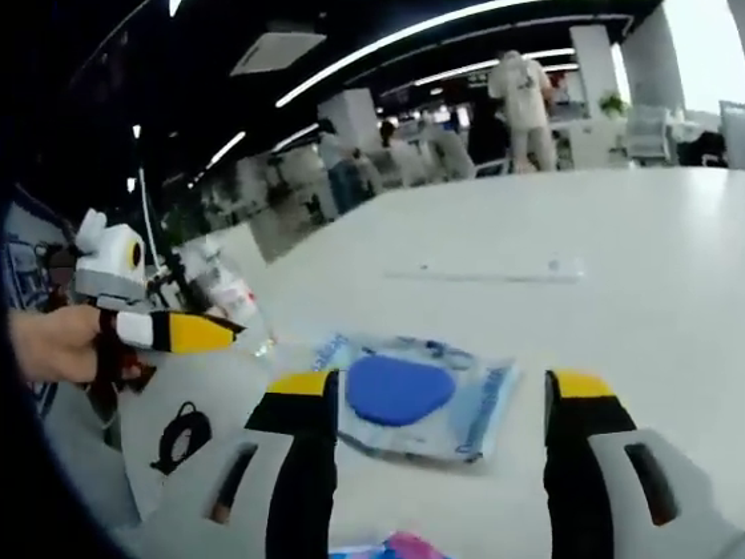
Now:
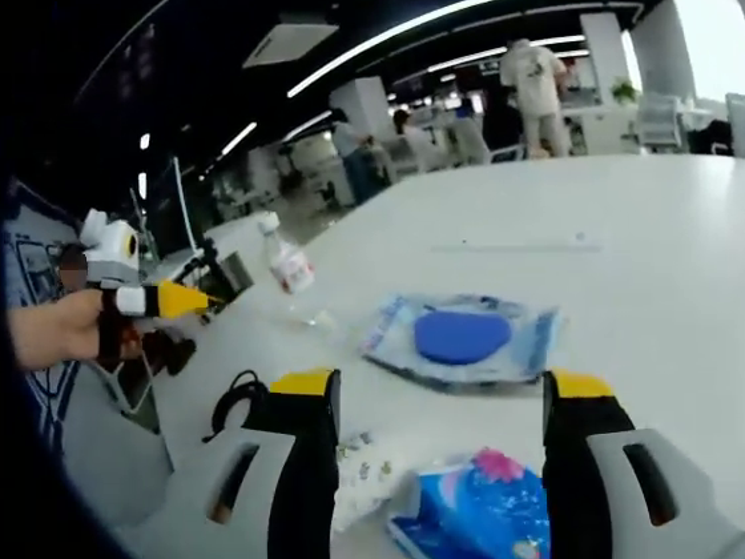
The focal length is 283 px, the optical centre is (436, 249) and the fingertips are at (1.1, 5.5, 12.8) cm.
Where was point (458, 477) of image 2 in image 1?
[364, 558]
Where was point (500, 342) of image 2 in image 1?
[439, 401]
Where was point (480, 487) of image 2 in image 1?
out of view
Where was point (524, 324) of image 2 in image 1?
[471, 379]
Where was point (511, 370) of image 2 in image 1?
[443, 442]
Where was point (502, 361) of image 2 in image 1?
[435, 428]
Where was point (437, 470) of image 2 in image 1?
[341, 549]
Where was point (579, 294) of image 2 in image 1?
[547, 332]
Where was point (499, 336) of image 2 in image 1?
[439, 392]
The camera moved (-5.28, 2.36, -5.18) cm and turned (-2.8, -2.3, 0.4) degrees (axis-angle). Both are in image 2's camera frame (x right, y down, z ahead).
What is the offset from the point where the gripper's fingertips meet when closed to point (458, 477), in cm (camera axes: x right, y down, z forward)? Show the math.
In image 1: (364, 558)
Lens distortion: too large to triangulate
Estimated depth ≈ 14.7 cm
Right of the camera ≈ 1.5 cm
Down from the camera ≈ 15.7 cm
Offset = (right, down, depth) - fingertips = (1.5, 15.7, 14.7) - (1.1, 5.5, 12.8) = (0.4, 10.2, 1.9) cm
Between the fingers? no
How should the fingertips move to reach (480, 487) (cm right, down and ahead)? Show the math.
In image 1: out of view, so can't triangulate
Estimated depth ≈ 13.9 cm
Right of the camera ≈ 3.0 cm
Down from the camera ≈ 16.2 cm
Offset = (right, down, depth) - fingertips = (3.0, 16.2, 13.9) - (1.1, 5.5, 12.8) = (1.9, 10.7, 1.1) cm
Between the fingers? no
